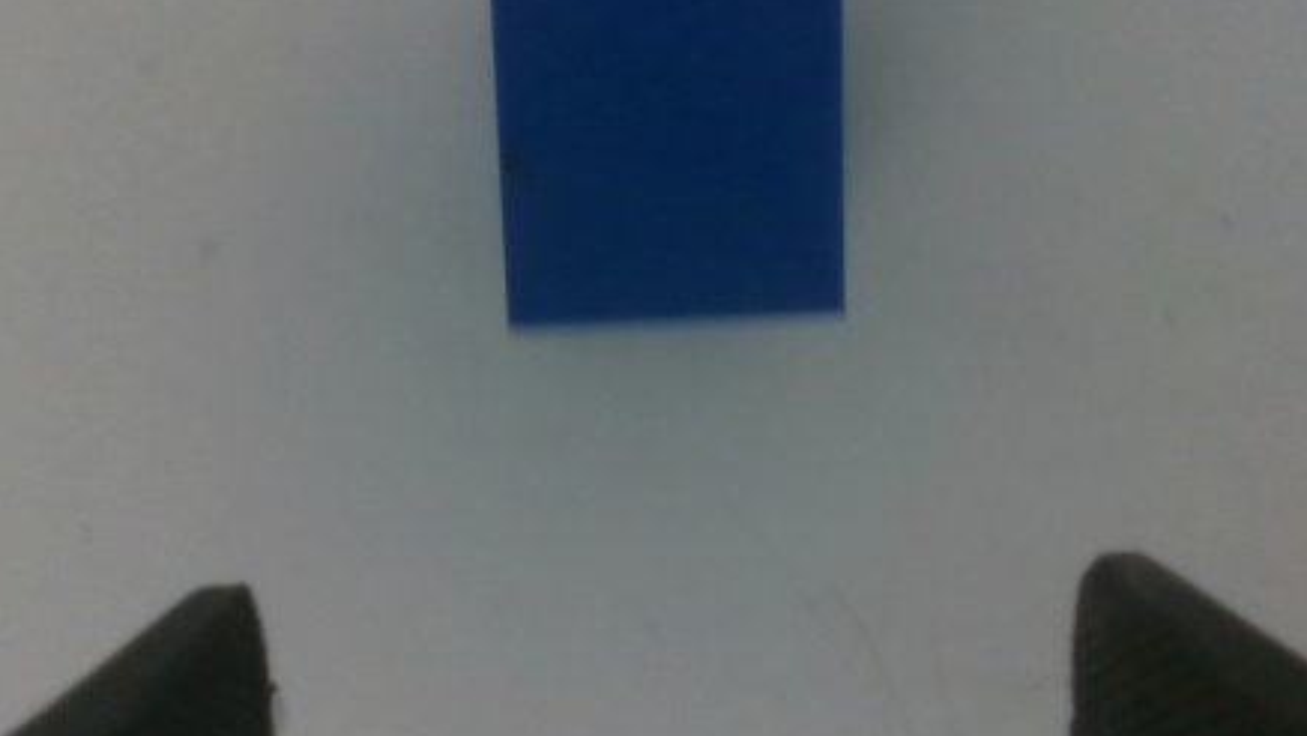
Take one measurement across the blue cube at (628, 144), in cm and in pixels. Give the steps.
Actual size ≈ 4.8 cm
Endpoints: (501, 148), (839, 139)
Size in the image = sqrt((839 - 501)^2 + (148 - 139)^2) = 338 px
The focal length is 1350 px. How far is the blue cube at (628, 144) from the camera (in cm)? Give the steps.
Depth = focal length * actual size / size in the image = 1350 * 4.8 / 338 = 19.2 cm
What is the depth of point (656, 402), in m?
0.251
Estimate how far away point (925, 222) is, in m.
0.250
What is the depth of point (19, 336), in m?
0.241
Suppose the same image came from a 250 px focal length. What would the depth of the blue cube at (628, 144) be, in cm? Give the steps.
Depth = focal length * actual size / size in the image = 250 * 4.8 / 338 = 3.6 cm
